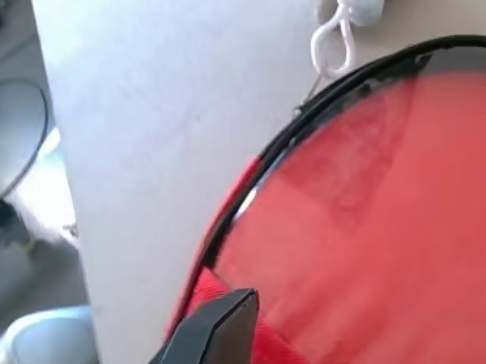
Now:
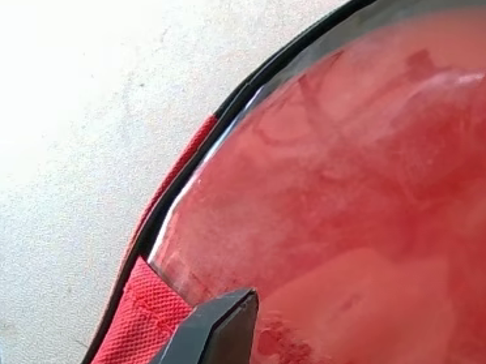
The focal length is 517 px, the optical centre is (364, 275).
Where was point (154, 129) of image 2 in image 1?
[211, 154]
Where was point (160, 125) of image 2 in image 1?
[215, 151]
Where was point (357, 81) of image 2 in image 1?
[368, 121]
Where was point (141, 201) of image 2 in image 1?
[202, 212]
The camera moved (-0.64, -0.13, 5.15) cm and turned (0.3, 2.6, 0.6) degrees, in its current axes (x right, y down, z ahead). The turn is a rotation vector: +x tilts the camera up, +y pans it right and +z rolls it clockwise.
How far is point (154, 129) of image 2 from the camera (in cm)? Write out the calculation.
In image 1: (211, 154)
Lens distortion: small
Corrected for the turn = (211, 154) rotated by (-0.3, -2.6, -0.6) degrees = (184, 157)
Parallax in x = 184 - 154 = 30 px
Pixels from centre = 184 - 364 = -180 px
Depth = (focal length * move right - pixels from centre * move ahead) / parallax = (517 * (-0.64) - (-180) * 5.15) / 30 = (-330.88 - (-927)) / 30 = 596.12 / 30 = 19.9 cm
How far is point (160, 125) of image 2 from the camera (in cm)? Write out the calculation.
In image 1: (215, 151)
Lens distortion: small
Corrected for the turn = (215, 151) rotated by (-0.3, -2.6, -0.6) degrees = (188, 154)
Parallax in y = 154 - 125 = 29 px
Pixels from centre = 154 - 275 = -121 px
Depth = (focal length * move down - pixels from centre * move ahead) / parallax = (517 * (-0.13) - (-121) * 5.15) / 29 = (-67.21 - (-623.15)) / 29 = 555.94 / 29 = 19.2 cm
